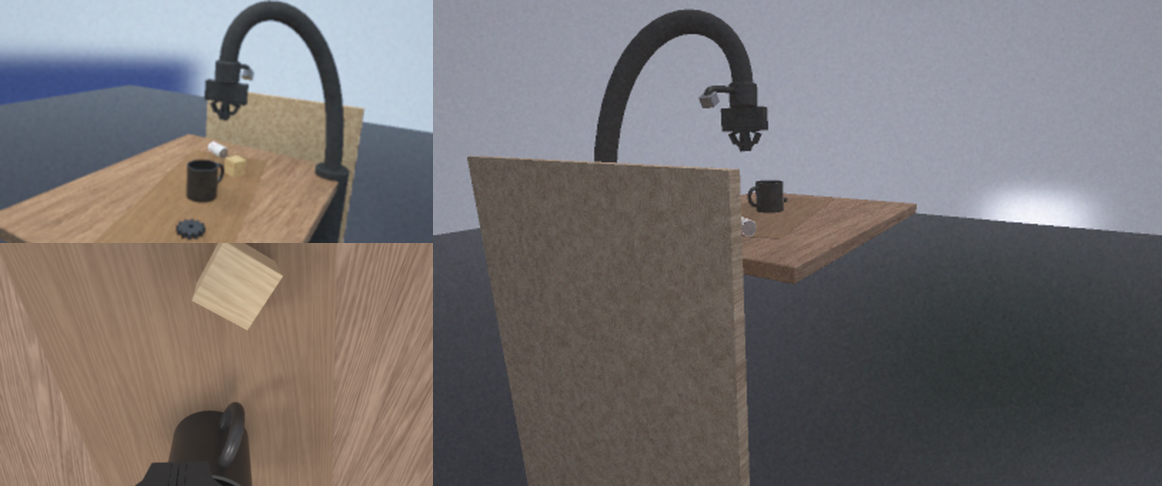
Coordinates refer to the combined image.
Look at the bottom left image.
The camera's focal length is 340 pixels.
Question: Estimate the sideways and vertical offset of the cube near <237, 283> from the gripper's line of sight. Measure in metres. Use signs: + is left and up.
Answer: [-0.026, 0.041]

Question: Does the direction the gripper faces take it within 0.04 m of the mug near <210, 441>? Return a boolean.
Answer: False

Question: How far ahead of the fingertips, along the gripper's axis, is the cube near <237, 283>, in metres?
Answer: 0.114

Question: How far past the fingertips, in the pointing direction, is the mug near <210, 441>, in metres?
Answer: 0.112

